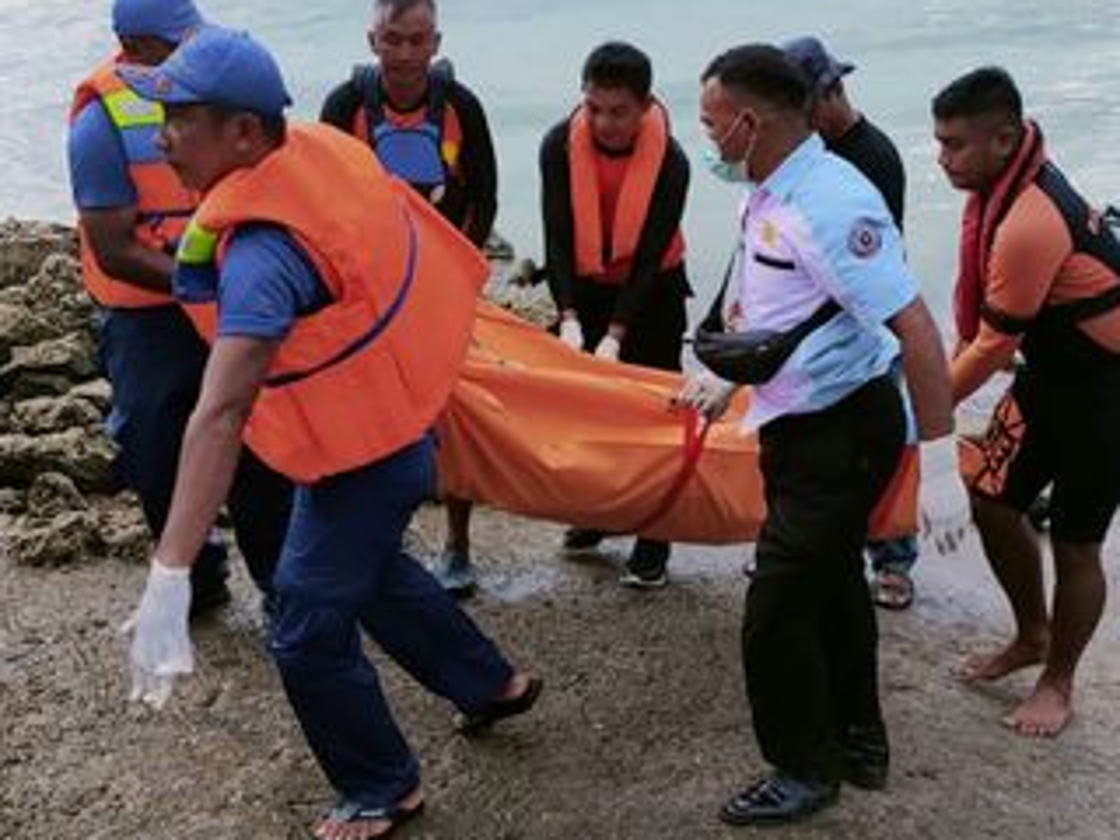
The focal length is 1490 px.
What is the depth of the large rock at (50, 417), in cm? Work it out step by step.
Edges: (8, 418), (102, 409)
Physical size ≈ 36.0 cm
Size in pixels = √((102 − 8)² + (418 − 409)²) = 94 px
Distance from the camera = focal length × physical size ÷ size in pixels = 1490 × 36.0 ÷ 94 = 570.6 cm
